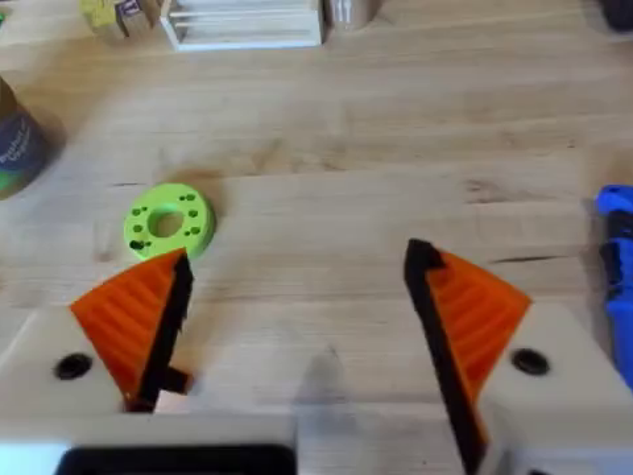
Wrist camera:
(1) camera to the point at column 267, row 403 distance pls
(in cm) Number only.
Solution: 42.6
(2) Please compute the straight-line distance between the point at column 140, row 227 and the point at column 394, row 235. (in cm) Number only.
Solution: 25.8
(3) is the point at column 140, row 227 closer than 110 cm to the camera
Yes or no?
Solution: Yes.
(4) What is the depth value of the point at column 594, row 56? (in cm) Number only.
Solution: 54.3
(5) What depth would a depth sensor at the camera report for the point at column 288, row 247? (in cm) Number only.
Solution: 48.3
(6) From this vantage point, how far off is the point at column 572, row 267? (in cm) Number only.
Solution: 45.1
(7) I want to know how far the point at column 394, row 235 is from the camera. (in cm) Number only.
Solution: 47.8
